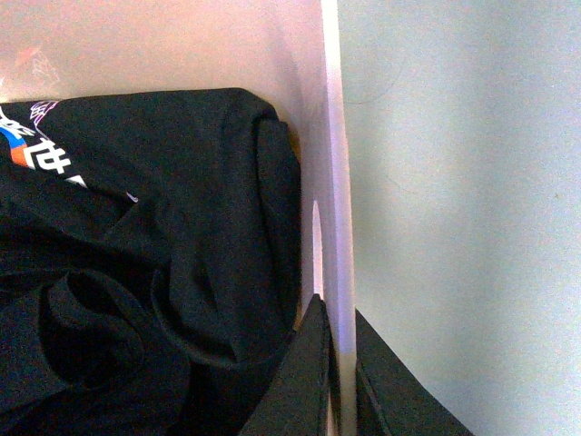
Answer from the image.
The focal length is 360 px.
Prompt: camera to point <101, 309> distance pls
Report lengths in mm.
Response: The depth is 225 mm.

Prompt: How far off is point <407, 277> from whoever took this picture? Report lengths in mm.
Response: 316 mm.

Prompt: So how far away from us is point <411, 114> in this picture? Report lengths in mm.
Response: Roughly 323 mm.

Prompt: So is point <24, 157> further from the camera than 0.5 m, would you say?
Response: No

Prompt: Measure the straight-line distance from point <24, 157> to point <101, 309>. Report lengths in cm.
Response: They're about 11.2 cm apart.

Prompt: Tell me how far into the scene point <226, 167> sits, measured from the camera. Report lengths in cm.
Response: About 19.9 cm from the camera.

